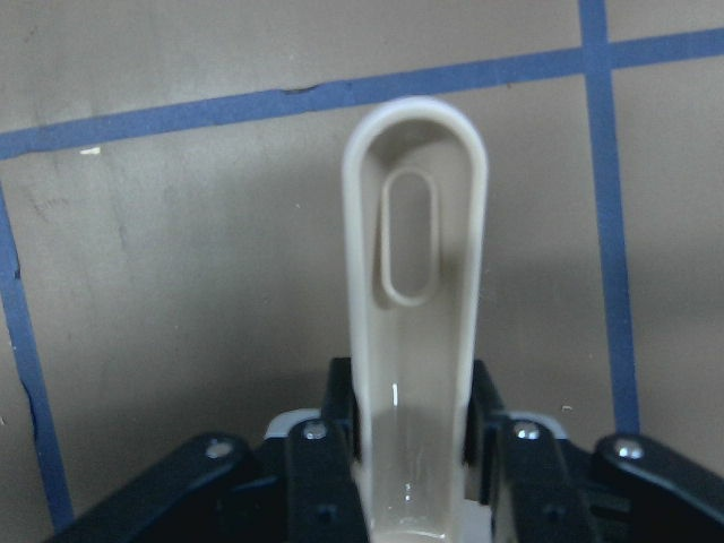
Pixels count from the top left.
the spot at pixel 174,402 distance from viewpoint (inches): 8.5
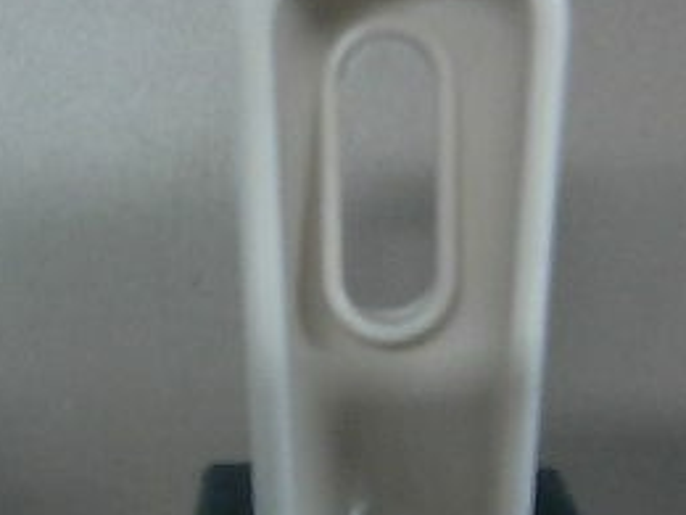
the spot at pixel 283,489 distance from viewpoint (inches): 5.4
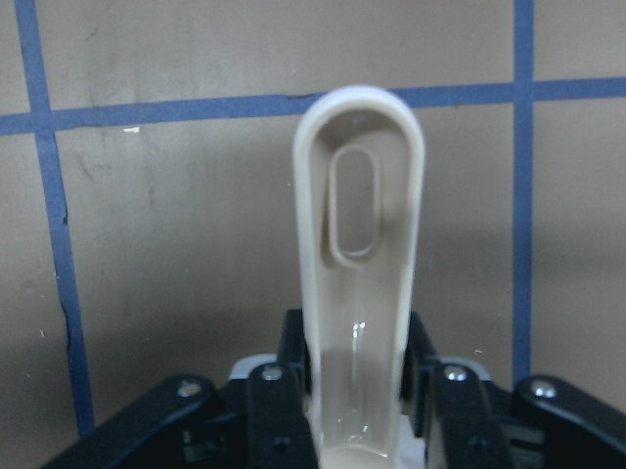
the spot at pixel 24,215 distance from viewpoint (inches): 9.2
